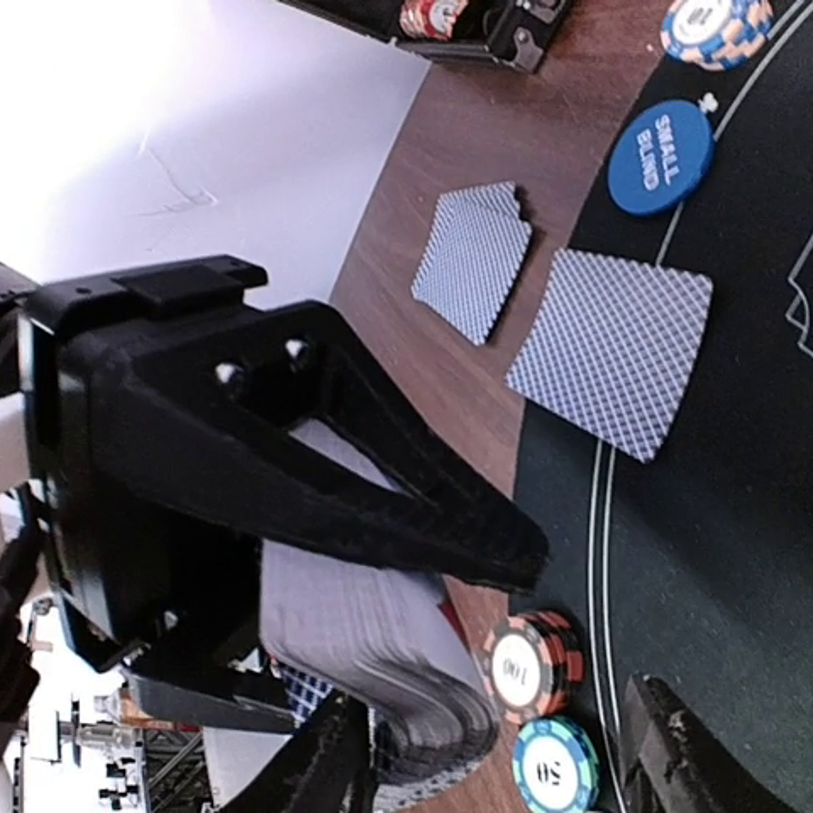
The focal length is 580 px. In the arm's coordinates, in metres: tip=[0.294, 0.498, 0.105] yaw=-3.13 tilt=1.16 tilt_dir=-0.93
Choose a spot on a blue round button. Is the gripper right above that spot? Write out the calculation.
Blue round button: pixel (659, 161)
Going straight down, the gripper lands at: (498, 709)
Offset right in the image ≈ 0.010 m
Offset up in the image ≈ 0.170 m
Image right, in the arm's axes = (cos(yaw), sin(yaw)) = (cos(-3.13), sin(-3.13)) = (-1.000, -0.012)
Image up, in the arm's axes = (-sin(yaw), cos(yaw)) = (0.012, -1.000)
Move = offset right × image right + offset up × image up = 0.010 × (-1.000, -0.012) + 0.170 × (0.012, -1.000) = (-0.008, -0.170) m
Target = tip + move = (0.294, 0.498) + (-0.008, -0.170) = (0.286, 0.328) m
Distance to move = √((-0.008)² + (-0.170)²) = 0.170 m
Lined up (within 0.02 m)? 0.170 ≥ 0.02, so no
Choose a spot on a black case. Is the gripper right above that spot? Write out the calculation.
Black case: pixel (520, 26)
Going straight down, the gripper lands at: (498, 709)
Offset right in the image ≈ -0.032 m (as if seen from straight overhead; perspective puts the point's pixel right of the landing spot)
Offset up in the image ≈ 0.307 m
Image right, in the arm's axes = (cos(yaw), sin(yaw)) = (cos(-3.13), sin(-3.13)) = (-1.000, -0.012)
Image up, in the arm's axes = (-sin(yaw), cos(yaw)) = (0.012, -1.000)
Move = offset right × image right + offset up × image up = -0.032 × (-1.000, -0.012) + 0.307 × (0.012, -1.000) = (0.036, -0.307) m
Target = tip + move = (0.294, 0.498) + (0.036, -0.307) = (0.330, 0.191) m
Distance to move = √(0.036² + (-0.307)²) = 0.309 m
Lined up (within 0.02 m)? 0.309 ≥ 0.02, so no
